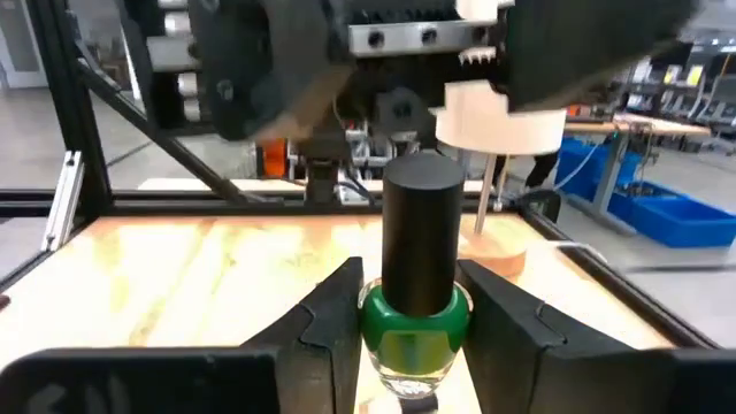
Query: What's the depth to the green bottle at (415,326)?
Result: 0.082 m
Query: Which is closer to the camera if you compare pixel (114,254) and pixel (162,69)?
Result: pixel (162,69)
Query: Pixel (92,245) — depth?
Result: 0.510 m
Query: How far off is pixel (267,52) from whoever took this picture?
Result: 0.115 m
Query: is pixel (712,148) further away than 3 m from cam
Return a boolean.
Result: true
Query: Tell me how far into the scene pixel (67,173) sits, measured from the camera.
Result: 0.534 m
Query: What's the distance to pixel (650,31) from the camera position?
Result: 0.082 m
